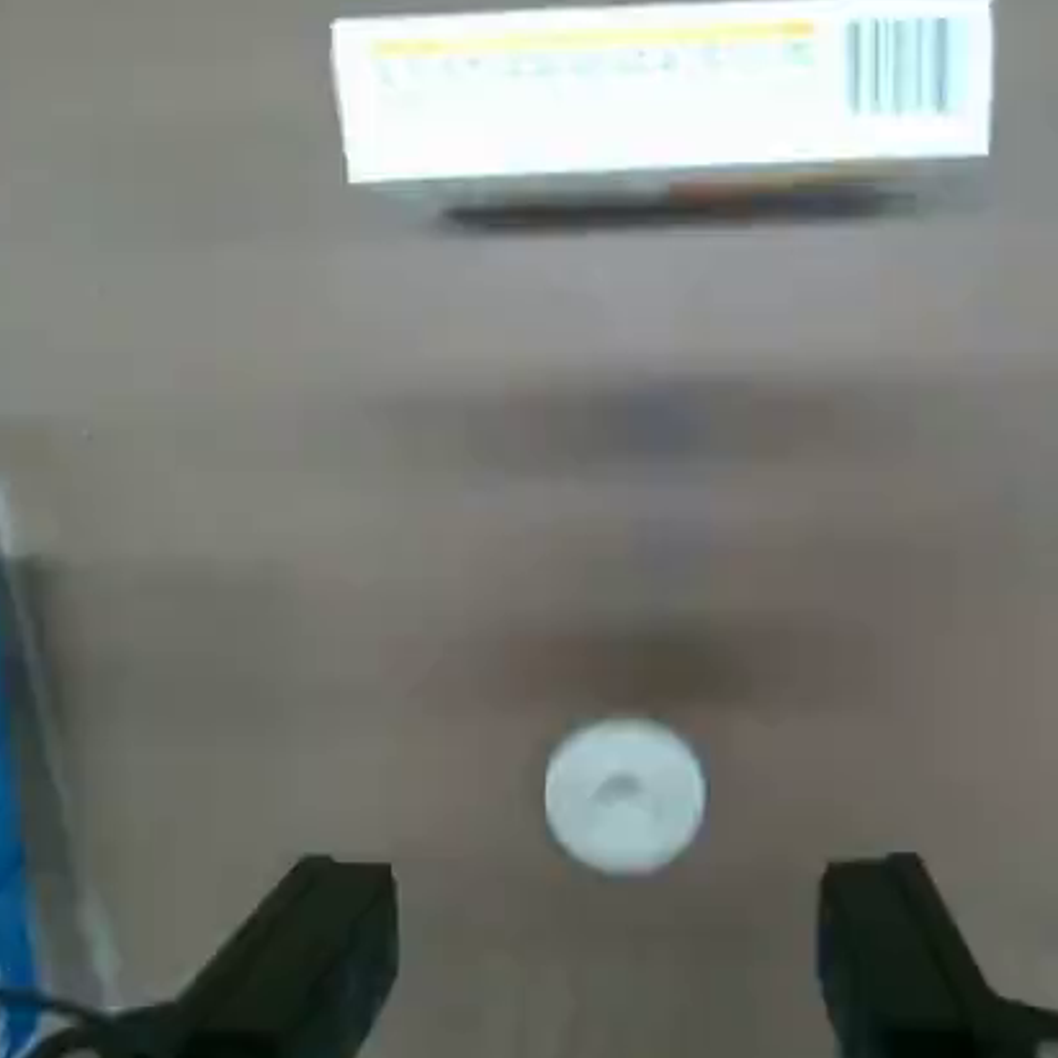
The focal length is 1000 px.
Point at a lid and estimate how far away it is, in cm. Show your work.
Position in the image: (621, 791)
Edge pixels: (544, 796), (706, 796)
Apparent size = 706 − 544 = 162 px
Actual size ≈ 6.1 cm
Depth = focal length × actual size ÷ apparent size = 1000 × 6.1 ÷ 162 = 37.7 cm
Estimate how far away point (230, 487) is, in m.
0.353
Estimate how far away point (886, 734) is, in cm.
37.8
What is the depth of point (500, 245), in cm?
33.4
